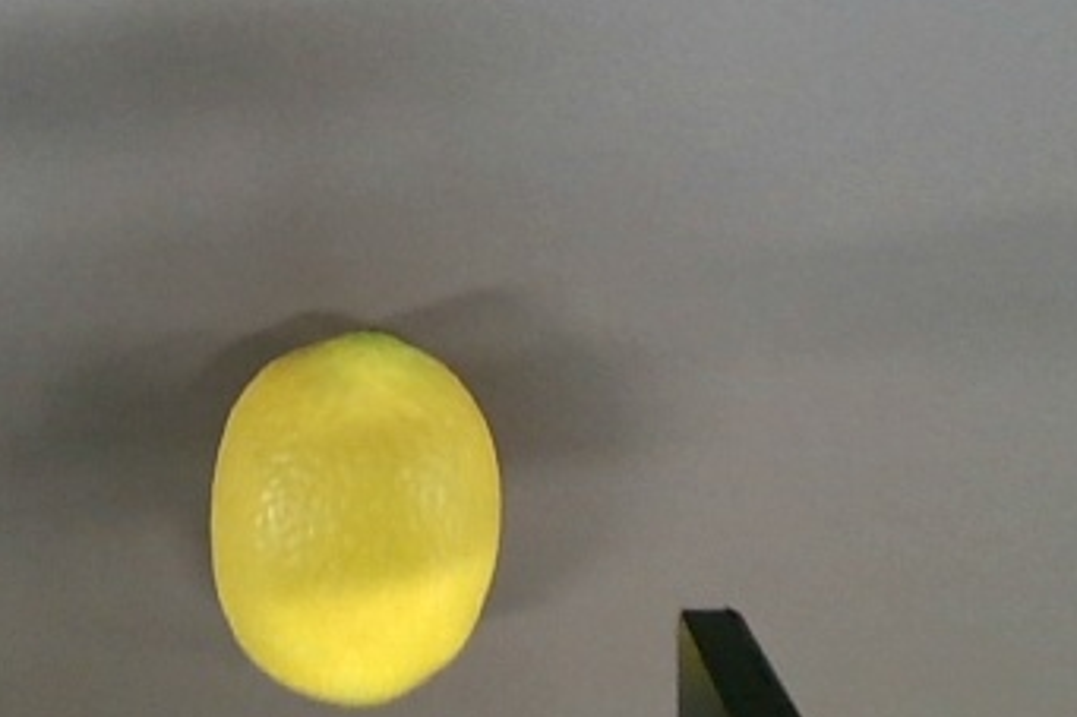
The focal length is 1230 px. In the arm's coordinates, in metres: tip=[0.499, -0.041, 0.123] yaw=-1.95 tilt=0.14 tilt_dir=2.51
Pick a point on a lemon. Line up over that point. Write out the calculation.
Lemon: at (355, 478)
Where the gripper would land: (361, 354)
Offset right in the image ≈ -0.001 m
Offset up in the image ≈ -0.020 m
Image right, in the arm's axes = (cos(yaw), sin(yaw)) = (cos(-1.95), sin(-1.95)) = (-0.370, -0.929)
Image up, in the arm's axes = (-sin(yaw), cos(yaw)) = (0.929, -0.370)
Move = offset right × image right + offset up × image up = -0.001 × (-0.370, -0.929) + (-0.020) × (0.929, -0.370) = (-0.018, 0.008) m
New position = tip + move = (0.499, -0.041) + (-0.018, 0.008) = (0.481, -0.033) m
Distance to move = √((-0.018)² + 0.008²) = 0.01970 m
Already lined up (within 0.02 m)? 0.01970 < 0.02, so yes
